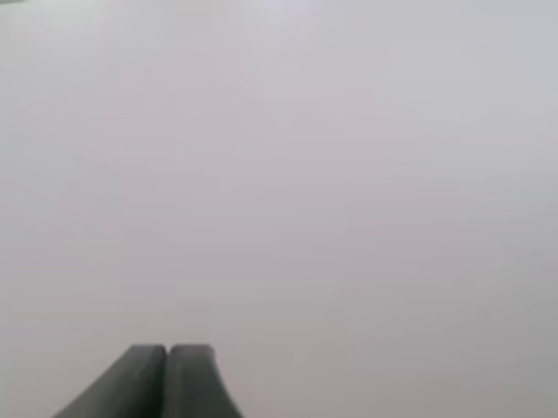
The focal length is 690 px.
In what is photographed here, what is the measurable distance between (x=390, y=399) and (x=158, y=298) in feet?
0.734

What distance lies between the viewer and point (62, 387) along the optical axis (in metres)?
0.606

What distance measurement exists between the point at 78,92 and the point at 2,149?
8.6cm

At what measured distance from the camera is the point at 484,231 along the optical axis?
0.624m

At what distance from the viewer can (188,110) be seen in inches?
24.58

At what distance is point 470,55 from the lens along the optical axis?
0.635 metres

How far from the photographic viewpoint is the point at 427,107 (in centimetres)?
63.1

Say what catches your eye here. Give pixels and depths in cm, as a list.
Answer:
- white wall (411, 179): 62.6 cm

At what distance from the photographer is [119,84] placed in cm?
62.5

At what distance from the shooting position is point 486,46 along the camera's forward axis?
2.088ft

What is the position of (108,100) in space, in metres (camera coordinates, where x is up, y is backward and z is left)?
(0.100, -0.623, 0.156)

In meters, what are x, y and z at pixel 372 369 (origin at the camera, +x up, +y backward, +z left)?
(-0.142, -0.613, -0.082)

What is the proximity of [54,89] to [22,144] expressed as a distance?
0.191ft

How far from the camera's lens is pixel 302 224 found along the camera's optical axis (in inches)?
24.42

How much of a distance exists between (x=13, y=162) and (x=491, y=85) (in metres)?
0.440
